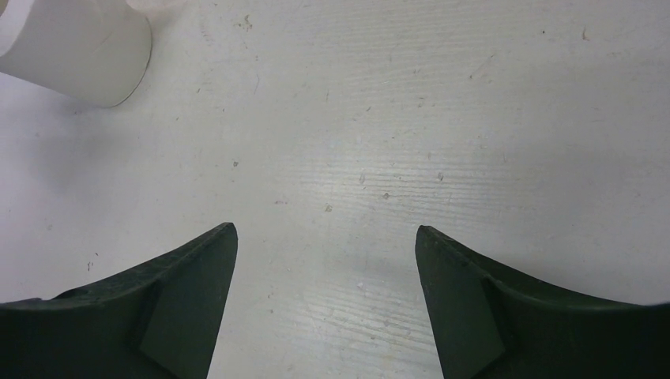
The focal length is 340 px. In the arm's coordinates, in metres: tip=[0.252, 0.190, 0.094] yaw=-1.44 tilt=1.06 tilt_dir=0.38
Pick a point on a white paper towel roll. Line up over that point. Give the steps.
White paper towel roll: at (75, 43)
Spot straight below the gripper: (381, 233)
Offset right in the picture ≈ -0.242 m
Offset up in the picture ≈ 0.158 m
Picture right, in the arm's axes = (cos(yaw), sin(yaw)) = (cos(-1.44), sin(-1.44)) = (0.130, -0.991)
Picture up, in the arm's axes = (-sin(yaw), cos(yaw)) = (0.991, 0.130)
Move = offset right × picture right + offset up × picture up = -0.242 × (0.130, -0.991) + 0.158 × (0.991, 0.130) = (0.125, 0.260) m
Target = tip + move = (0.252, 0.190) + (0.125, 0.260) = (0.377, 0.450) m
Distance to move = √(0.125² + 0.260²) = 0.288 m
Already lined up (within 0.02 m)? 0.288 ≥ 0.02, so no
